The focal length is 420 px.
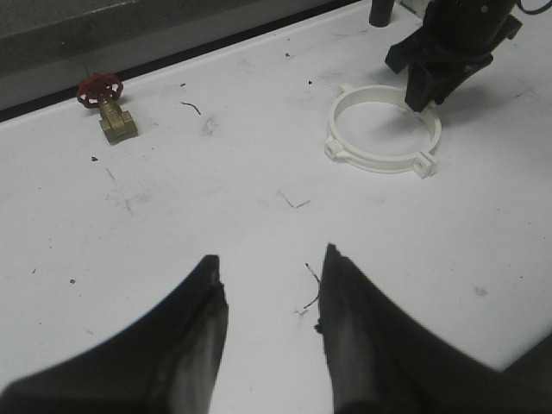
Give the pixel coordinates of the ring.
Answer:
(384,129)

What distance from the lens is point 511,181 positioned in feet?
1.41

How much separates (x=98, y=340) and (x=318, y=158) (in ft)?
0.88

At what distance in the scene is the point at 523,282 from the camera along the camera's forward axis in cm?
36.2

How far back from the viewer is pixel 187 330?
8.1cm

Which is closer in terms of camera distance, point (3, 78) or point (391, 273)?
point (391, 273)

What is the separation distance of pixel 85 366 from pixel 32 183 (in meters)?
0.43

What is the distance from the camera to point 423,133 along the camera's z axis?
0.48 m

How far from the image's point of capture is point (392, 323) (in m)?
0.08

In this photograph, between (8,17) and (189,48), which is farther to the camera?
(189,48)

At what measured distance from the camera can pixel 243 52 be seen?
22.72 inches

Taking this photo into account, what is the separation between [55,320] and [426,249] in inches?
12.67

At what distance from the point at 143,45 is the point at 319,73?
22.3cm

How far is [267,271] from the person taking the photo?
373 mm

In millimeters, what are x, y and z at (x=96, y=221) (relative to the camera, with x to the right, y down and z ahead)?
(-173, 32, 408)

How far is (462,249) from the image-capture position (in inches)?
15.06

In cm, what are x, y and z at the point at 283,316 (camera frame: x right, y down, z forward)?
(0.5, 10.6, 34.8)
